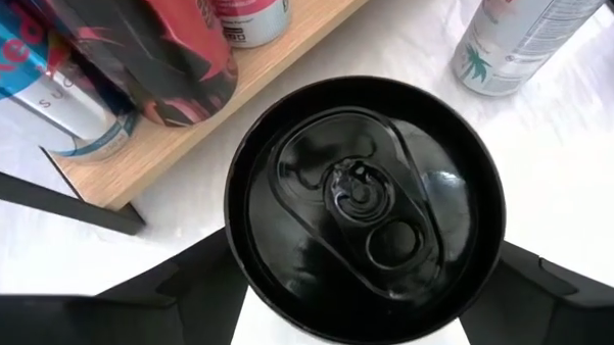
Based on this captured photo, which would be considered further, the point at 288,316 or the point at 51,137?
the point at 51,137

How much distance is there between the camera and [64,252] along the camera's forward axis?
223mm

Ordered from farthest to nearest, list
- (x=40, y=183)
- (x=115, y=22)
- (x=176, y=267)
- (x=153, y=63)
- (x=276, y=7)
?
(x=40, y=183) > (x=276, y=7) > (x=153, y=63) > (x=115, y=22) > (x=176, y=267)

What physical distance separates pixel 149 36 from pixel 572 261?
0.265m

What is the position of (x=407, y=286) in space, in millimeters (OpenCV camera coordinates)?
(23, 26, 76)

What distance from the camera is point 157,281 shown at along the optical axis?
6.3cm

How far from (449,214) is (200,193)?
18.8 centimetres

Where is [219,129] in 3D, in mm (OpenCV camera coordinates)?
(-66, -33, 250)

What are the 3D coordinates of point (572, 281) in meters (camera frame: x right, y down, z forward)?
(0.051, 0.021, 0.063)

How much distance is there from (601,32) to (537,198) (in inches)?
6.41

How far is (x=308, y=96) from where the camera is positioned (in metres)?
0.081

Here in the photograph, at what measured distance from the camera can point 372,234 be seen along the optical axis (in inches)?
3.02

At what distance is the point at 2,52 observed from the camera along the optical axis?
0.123 m

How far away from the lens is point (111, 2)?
11.3 centimetres

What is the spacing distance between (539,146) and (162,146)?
25.4cm

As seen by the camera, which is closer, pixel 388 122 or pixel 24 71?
pixel 388 122

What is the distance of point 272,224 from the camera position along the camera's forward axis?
0.082 meters

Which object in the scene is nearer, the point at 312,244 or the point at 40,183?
the point at 312,244

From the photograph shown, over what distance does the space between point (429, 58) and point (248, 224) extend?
0.236 meters

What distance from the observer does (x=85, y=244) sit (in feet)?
0.736

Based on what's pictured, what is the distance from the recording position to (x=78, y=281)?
0.216 m

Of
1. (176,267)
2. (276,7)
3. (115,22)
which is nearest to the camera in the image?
(176,267)

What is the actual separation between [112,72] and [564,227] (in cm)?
27.5
